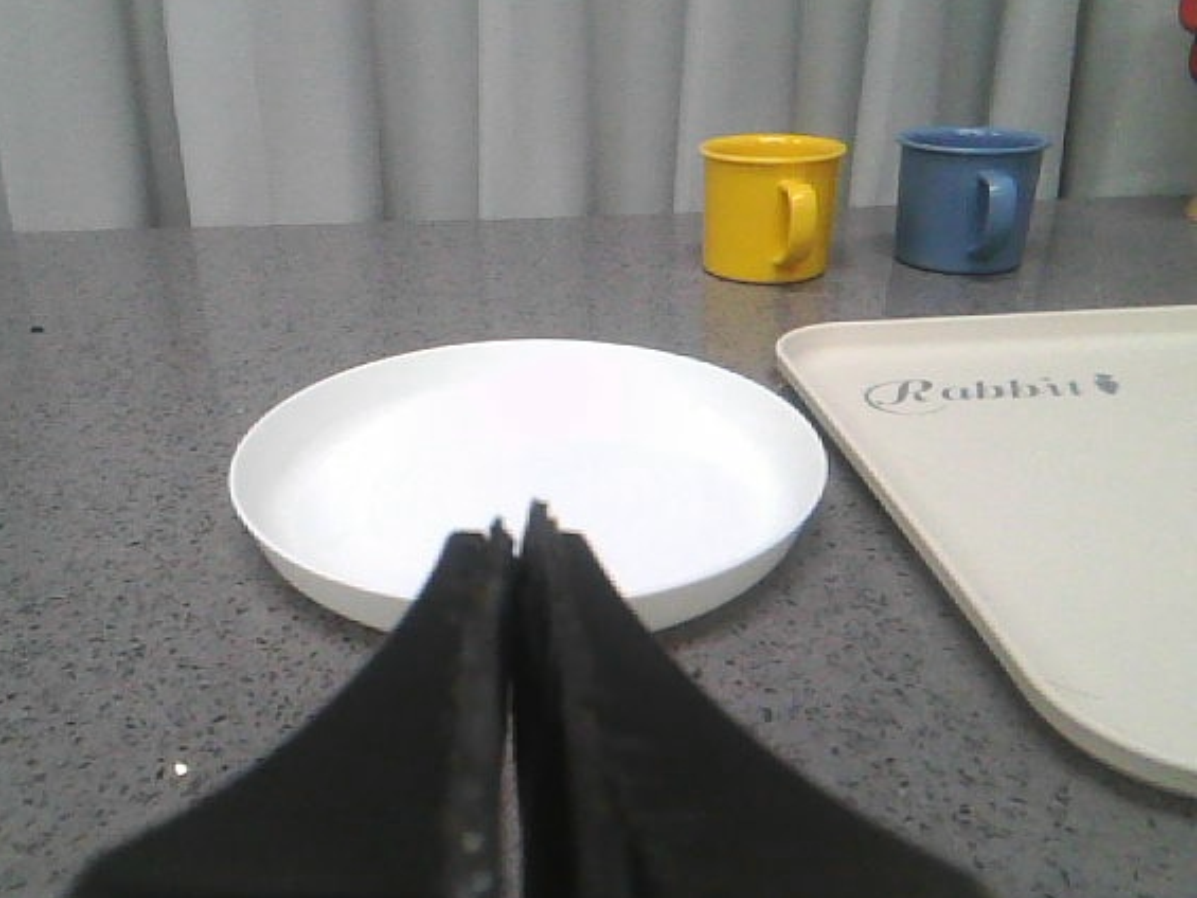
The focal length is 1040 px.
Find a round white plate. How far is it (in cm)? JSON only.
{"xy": [530, 464], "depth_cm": 35.9}
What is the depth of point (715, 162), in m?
0.55
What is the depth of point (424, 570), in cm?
29.5
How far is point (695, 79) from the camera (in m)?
0.70
